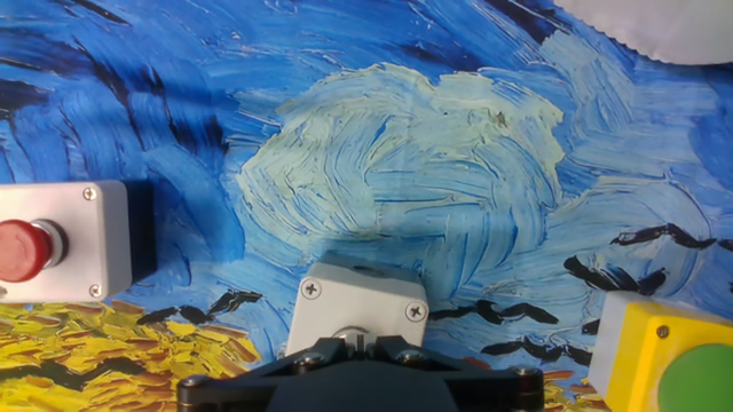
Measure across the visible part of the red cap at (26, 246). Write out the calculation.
Actual size ≈ 3.1 cm
Endpoints: (26, 222), (26, 279)
Size in pixels = 279 - 222 = 57 px
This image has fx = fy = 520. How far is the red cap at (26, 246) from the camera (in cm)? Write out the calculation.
Distance = focal length · actual size / size in pixels = 520 · 3.1 / 57 = 28.3 cm
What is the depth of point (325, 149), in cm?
36.3
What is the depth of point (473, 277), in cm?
36.7
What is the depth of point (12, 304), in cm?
37.9
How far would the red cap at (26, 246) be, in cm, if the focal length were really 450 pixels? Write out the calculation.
Distance = focal length · actual size / size in pixels = 450 · 3.1 / 57 = 24.5 cm
